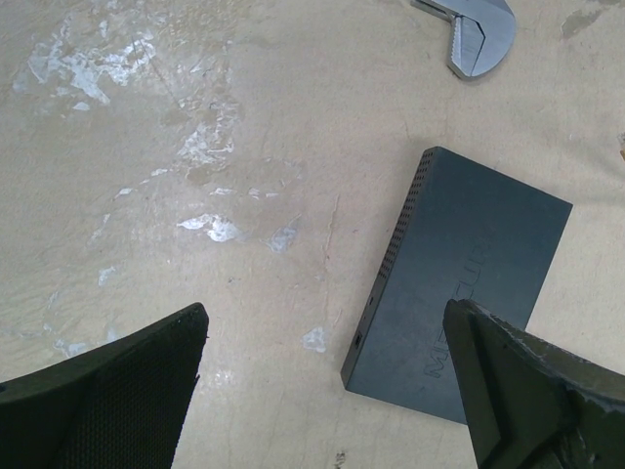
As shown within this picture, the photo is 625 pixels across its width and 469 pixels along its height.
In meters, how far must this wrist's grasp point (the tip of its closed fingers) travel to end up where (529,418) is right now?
0.076

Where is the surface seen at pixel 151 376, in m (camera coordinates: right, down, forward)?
(-0.038, 0.034, 0.105)

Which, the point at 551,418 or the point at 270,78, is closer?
the point at 551,418

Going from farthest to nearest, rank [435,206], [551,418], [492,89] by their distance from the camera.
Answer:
[492,89]
[435,206]
[551,418]

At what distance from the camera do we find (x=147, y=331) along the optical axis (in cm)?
11.1

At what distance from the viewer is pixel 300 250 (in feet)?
0.886

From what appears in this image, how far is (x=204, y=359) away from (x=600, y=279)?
0.282 m

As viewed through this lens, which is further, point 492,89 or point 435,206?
point 492,89

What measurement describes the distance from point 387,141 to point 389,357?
0.447ft

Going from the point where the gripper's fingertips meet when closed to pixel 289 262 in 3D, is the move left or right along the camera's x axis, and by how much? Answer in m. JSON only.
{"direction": "left", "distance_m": 0.022}

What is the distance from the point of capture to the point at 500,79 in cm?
26.9

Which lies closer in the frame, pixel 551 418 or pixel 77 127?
pixel 551 418

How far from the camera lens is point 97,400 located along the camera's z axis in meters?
0.082

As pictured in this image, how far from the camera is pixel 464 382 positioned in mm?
126

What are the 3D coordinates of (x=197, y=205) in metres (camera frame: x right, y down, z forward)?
(-0.069, -0.017, 0.264)

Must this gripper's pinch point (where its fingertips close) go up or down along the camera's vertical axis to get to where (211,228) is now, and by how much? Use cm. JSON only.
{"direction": "up", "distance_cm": 2.9}

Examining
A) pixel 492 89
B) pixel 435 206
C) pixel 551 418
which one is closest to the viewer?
pixel 551 418

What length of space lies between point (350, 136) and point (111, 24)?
0.495 feet

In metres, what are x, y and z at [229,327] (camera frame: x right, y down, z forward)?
(-0.052, 0.059, 0.271)

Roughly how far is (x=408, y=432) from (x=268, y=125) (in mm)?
227

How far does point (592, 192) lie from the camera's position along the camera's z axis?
0.279 m

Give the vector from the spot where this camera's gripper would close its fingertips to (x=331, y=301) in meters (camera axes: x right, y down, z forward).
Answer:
(0.005, 0.018, 0.126)

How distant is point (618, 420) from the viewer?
56mm

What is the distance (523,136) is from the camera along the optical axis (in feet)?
0.895

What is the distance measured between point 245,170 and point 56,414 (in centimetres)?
20.5

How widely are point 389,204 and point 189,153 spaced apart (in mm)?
127

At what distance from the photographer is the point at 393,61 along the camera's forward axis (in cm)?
26.4
